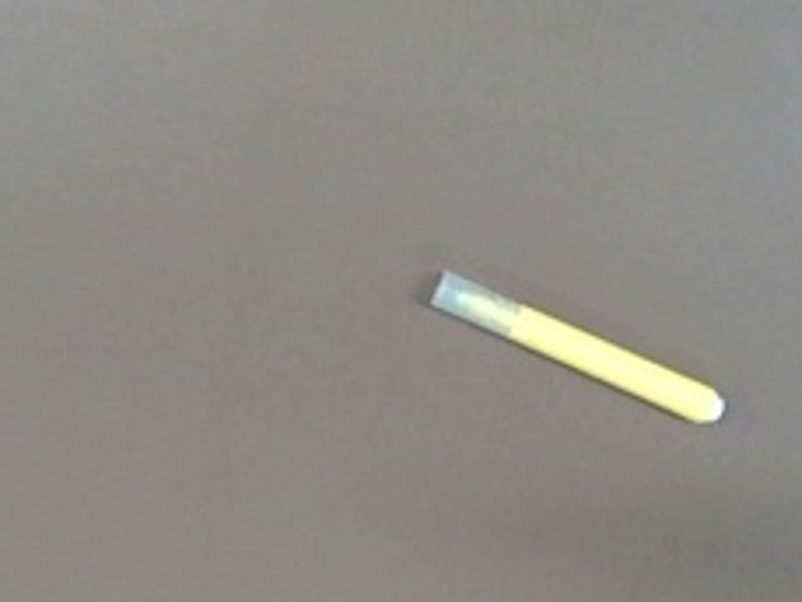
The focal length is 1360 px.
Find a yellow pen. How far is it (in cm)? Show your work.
Location: (576, 351)
Opposite edges: (436, 287), (724, 416)
Size in pixels = sqrt((724 - 436)^2 + (416 - 287)^2) = 316 px
Physical size ≈ 13.7 cm
Depth = focal length * physical size / size in pixels = 1360 * 13.7 / 316 = 59.0 cm
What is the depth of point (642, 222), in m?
0.575
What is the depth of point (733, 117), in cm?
56.8
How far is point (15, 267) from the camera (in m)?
0.575
